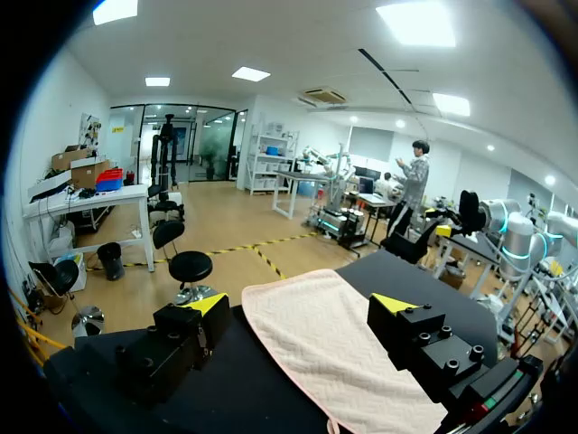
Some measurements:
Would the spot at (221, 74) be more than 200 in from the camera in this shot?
no

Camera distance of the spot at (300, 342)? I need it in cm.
I'd estimate 32.5 cm.

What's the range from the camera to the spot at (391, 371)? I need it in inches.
I'd say 10.5 in.

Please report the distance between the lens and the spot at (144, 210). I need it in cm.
I'd say 110.8 cm.

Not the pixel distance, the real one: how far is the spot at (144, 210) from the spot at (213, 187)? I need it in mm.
That's roughly 2988 mm.

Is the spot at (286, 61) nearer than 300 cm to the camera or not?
yes

